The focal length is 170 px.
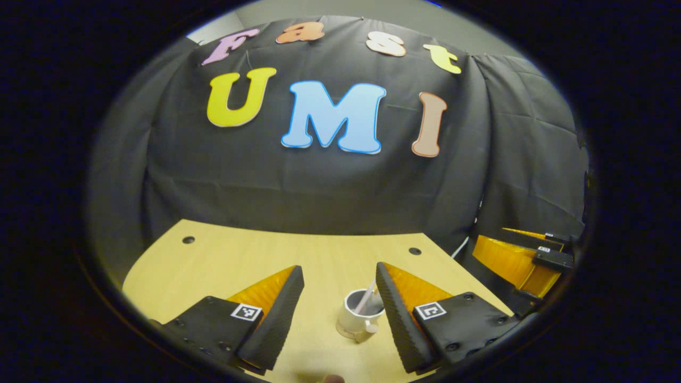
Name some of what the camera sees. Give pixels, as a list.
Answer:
- toothbrush [366, 297]
- wooden desktop [223, 265]
- white cup [358, 319]

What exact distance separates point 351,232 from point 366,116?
50.4cm

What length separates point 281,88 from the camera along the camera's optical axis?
1.446 ft

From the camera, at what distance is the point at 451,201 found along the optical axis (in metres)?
0.614

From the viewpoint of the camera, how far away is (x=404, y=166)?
0.612 m

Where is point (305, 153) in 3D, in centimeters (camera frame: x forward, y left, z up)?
(55.6, 12.0, 16.2)

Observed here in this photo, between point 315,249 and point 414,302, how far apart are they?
0.537m

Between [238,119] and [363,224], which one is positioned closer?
[238,119]

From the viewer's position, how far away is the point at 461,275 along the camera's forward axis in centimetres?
44.9

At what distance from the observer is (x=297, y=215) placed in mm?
622

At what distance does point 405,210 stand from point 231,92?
872mm

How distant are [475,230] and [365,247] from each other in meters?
0.517

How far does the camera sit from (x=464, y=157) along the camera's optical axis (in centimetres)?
54.8

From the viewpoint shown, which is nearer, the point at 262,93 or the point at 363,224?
the point at 262,93

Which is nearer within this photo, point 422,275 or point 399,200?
point 422,275

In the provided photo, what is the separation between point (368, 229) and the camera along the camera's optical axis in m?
0.679

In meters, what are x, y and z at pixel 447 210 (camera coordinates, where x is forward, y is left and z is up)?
(0.629, -0.460, -0.074)

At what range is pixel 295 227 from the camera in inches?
24.98
